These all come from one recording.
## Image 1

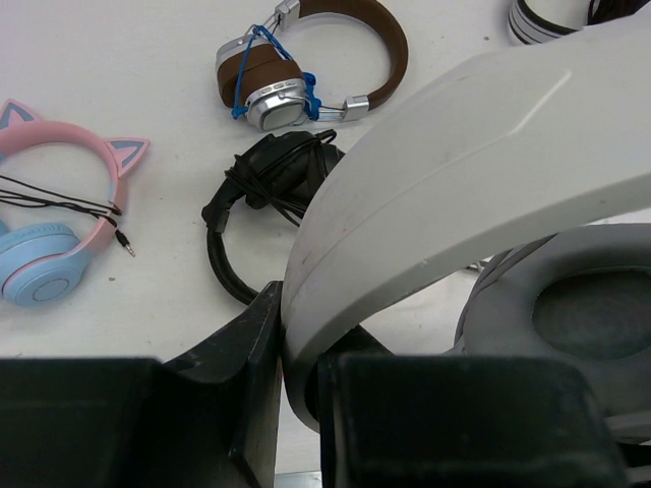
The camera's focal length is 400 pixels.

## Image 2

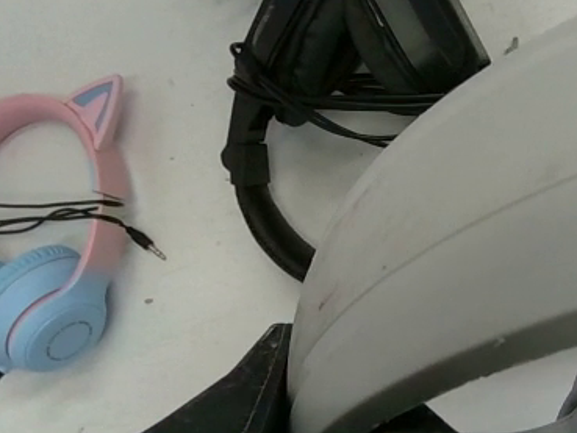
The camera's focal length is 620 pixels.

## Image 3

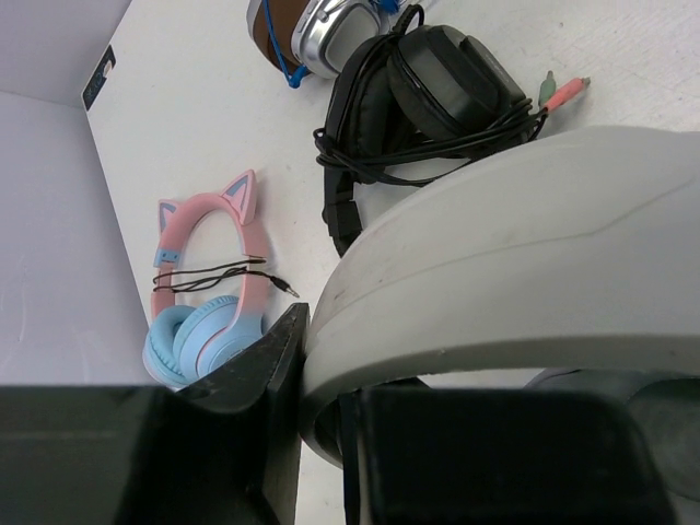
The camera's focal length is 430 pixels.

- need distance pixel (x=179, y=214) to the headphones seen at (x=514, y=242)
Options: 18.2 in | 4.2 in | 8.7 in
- 18.2 in
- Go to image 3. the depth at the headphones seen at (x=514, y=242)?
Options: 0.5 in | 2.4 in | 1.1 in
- 2.4 in
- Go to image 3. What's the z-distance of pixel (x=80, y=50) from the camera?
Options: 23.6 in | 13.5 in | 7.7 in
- 23.6 in
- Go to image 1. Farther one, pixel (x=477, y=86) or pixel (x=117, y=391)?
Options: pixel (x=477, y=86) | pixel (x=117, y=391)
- pixel (x=477, y=86)
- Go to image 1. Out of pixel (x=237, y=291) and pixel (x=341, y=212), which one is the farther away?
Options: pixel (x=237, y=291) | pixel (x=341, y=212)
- pixel (x=237, y=291)
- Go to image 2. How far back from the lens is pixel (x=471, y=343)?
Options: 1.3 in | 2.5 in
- 2.5 in
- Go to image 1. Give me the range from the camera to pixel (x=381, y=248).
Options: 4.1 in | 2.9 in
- 2.9 in
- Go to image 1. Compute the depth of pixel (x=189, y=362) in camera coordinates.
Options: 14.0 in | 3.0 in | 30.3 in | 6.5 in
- 3.0 in
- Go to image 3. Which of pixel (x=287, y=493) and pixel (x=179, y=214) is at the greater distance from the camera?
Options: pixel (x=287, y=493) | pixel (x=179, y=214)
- pixel (x=179, y=214)
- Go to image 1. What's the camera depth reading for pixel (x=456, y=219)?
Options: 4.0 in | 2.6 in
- 2.6 in
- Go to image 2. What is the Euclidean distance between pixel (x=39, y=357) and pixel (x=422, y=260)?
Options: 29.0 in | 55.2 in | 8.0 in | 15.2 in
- 15.2 in
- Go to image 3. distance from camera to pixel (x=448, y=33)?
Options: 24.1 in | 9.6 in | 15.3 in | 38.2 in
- 9.6 in
